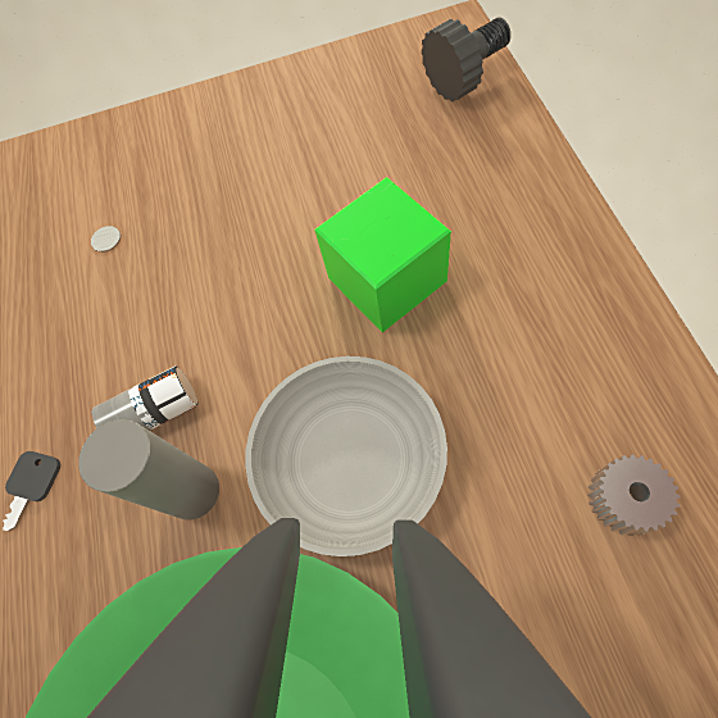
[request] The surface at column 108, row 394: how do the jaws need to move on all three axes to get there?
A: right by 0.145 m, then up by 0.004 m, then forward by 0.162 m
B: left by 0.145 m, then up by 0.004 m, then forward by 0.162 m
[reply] B
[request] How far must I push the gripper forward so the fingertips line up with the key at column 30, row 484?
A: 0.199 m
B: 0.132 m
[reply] B
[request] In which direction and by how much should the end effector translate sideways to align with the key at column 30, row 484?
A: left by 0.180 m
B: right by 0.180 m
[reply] A
